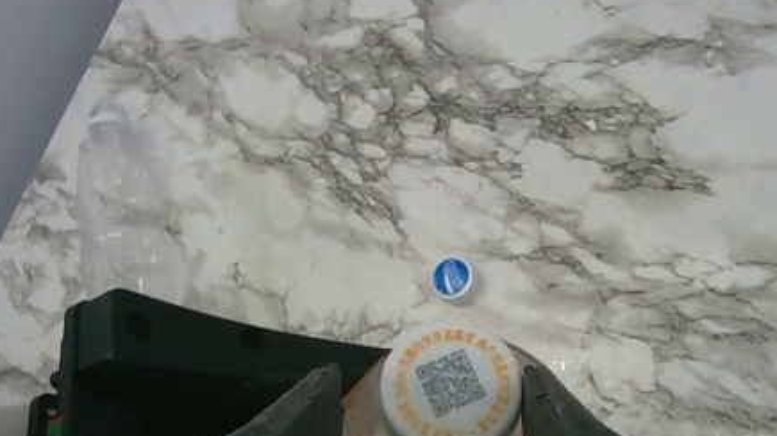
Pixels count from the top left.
If a second camera were placed far out along the first camera's view direction, facing back at it, which object would it see as more distant, the printed code or the small blue cap at column 452, row 277?

the printed code

Which would a lidar pulse from the camera bounce back from sooner: the printed code or the small blue cap at column 452, row 277?

the printed code

